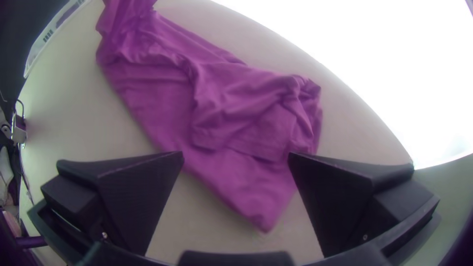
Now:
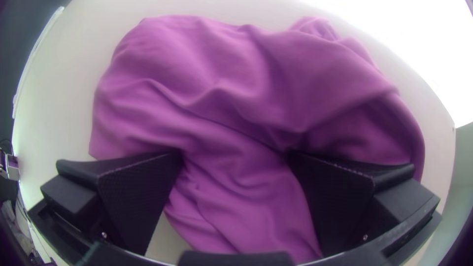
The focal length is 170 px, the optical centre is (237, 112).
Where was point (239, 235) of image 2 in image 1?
[289, 196]
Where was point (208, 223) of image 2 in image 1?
[277, 190]
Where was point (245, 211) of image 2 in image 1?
[292, 185]
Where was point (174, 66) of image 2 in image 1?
[277, 126]
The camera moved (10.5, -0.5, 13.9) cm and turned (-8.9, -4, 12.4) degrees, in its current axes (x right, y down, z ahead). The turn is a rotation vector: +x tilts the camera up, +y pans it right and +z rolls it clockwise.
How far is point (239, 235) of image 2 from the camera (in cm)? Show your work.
Same point in image 1: (289, 196)
Lens distortion: too large to triangulate
Estimated depth ≈ 7.7 cm
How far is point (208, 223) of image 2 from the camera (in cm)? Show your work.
Same point in image 1: (277, 190)
Lens distortion: too large to triangulate
Estimated depth ≈ 8.2 cm
